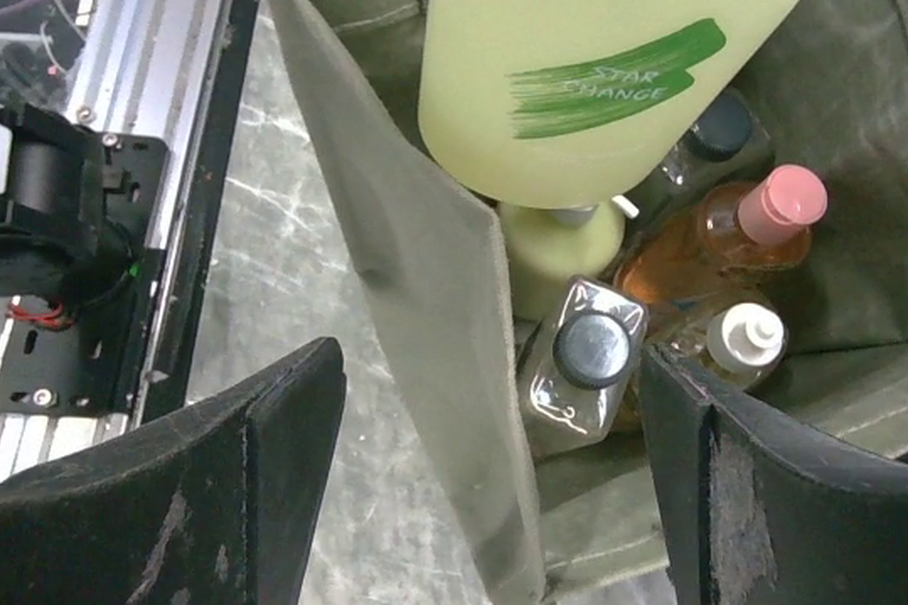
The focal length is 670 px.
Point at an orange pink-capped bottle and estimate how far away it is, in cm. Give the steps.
Pixel: (723, 251)
Opposite edges: (707, 197), (736, 285)
Span in pixels = √((736 − 707)² + (285 − 197)²) = 93 px
Actual span ≈ 4.9 cm
Distance from the camera = focal length × actual span / span in pixels = 670 × 4.9 / 93 = 35.3 cm
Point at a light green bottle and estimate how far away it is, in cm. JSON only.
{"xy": [563, 251], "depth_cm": 37.5}
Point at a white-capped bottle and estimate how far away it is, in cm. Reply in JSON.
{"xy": [743, 342], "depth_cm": 30.4}
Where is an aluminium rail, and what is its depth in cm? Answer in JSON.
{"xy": [118, 125], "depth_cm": 48.4}
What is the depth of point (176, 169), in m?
0.484
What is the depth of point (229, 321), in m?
0.456
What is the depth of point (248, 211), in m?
0.482
